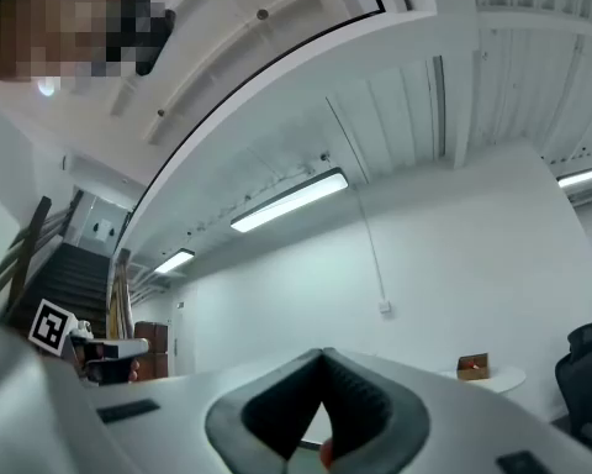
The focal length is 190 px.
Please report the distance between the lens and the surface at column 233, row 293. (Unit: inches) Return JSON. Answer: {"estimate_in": 96.9}
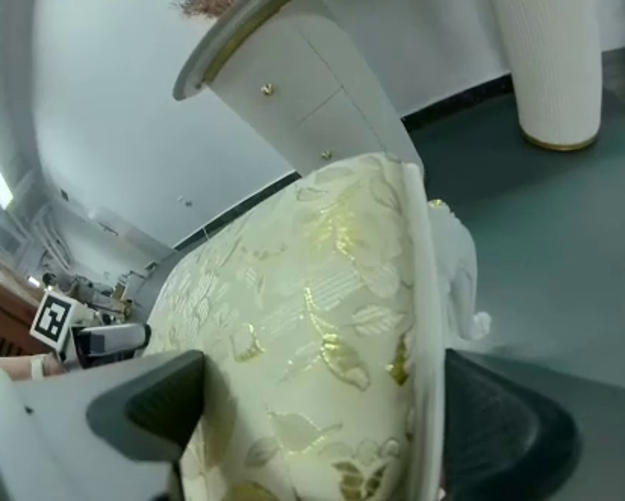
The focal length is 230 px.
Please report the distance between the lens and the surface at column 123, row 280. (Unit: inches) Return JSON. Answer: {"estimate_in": 188.9}
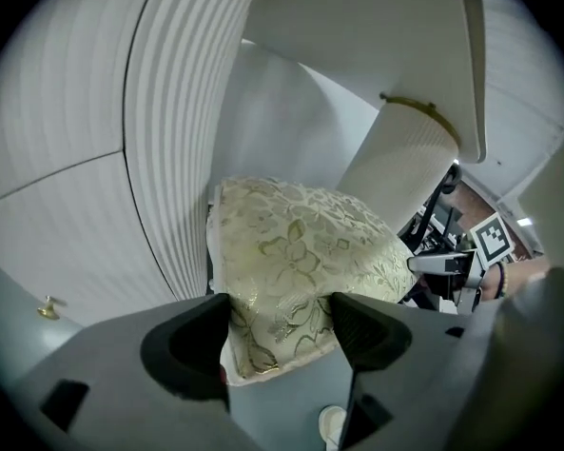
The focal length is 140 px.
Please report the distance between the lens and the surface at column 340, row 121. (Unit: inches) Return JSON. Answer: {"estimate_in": 21.0}
